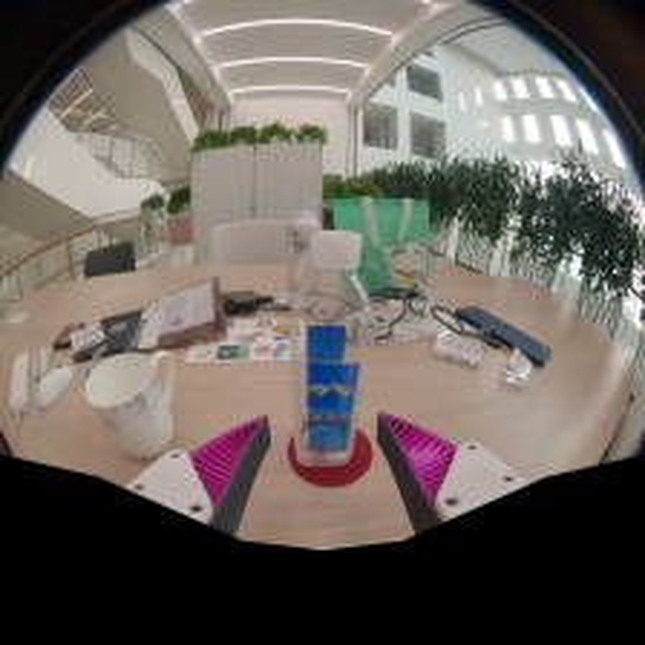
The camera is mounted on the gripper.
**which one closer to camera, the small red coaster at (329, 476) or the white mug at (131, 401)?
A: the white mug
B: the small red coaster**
A

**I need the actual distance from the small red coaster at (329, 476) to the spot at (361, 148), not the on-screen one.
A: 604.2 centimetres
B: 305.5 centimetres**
A

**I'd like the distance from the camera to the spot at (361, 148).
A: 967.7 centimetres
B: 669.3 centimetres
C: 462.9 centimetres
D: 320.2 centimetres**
C

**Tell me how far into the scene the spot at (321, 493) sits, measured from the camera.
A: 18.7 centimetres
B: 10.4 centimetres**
A

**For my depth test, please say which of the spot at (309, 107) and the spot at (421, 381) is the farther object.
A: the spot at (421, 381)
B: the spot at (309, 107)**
B

